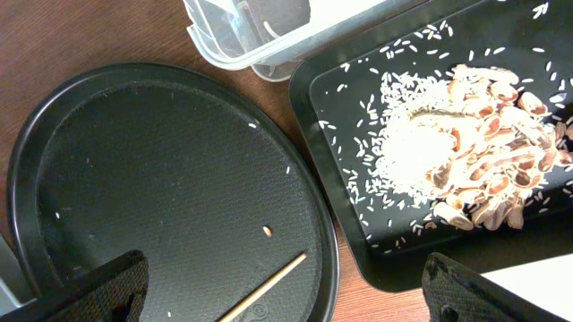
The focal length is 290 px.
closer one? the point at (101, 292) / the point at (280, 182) The point at (101, 292)
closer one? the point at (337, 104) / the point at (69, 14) The point at (337, 104)
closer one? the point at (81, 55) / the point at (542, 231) The point at (542, 231)
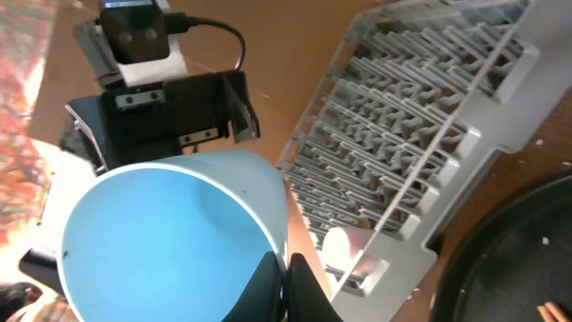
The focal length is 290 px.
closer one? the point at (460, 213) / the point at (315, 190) The point at (460, 213)
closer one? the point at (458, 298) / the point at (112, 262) The point at (112, 262)
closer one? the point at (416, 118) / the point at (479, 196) The point at (479, 196)
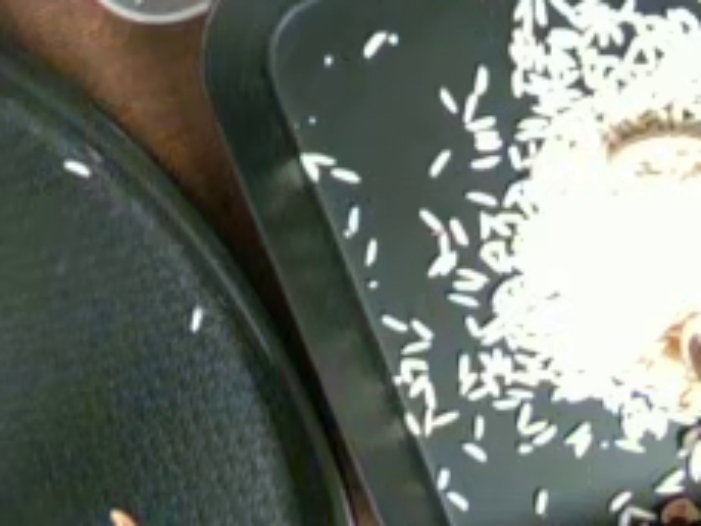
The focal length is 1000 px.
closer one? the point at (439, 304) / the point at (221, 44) The point at (221, 44)
